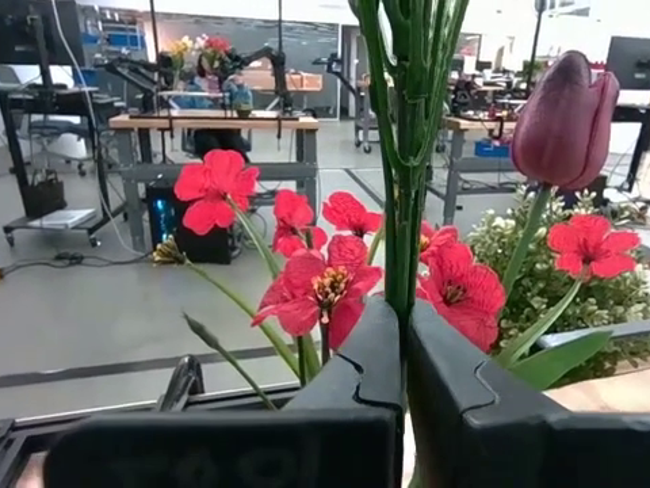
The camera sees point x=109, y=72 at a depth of 2.93 meters.
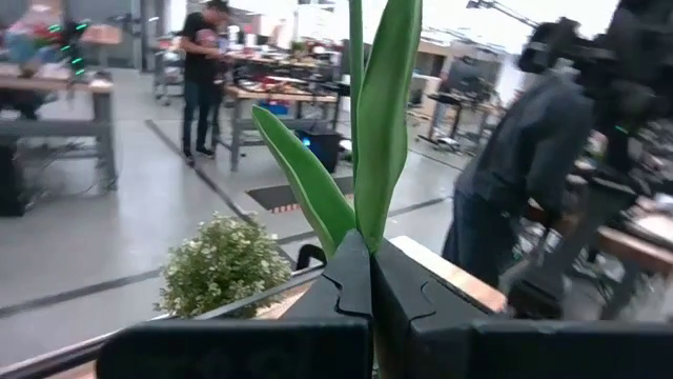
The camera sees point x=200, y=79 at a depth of 3.30 meters.
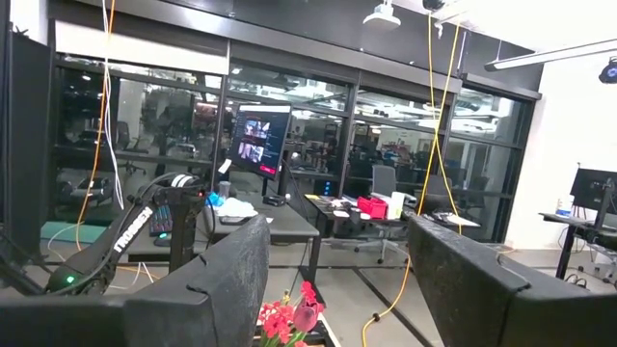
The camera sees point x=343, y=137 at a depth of 3.65 meters.
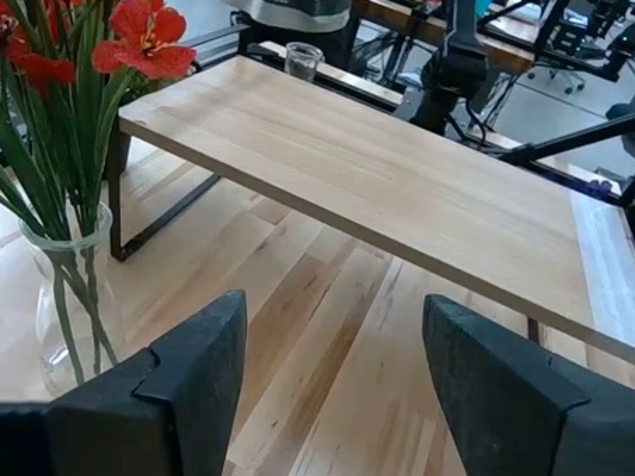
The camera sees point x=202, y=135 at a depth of 0.34 meters.
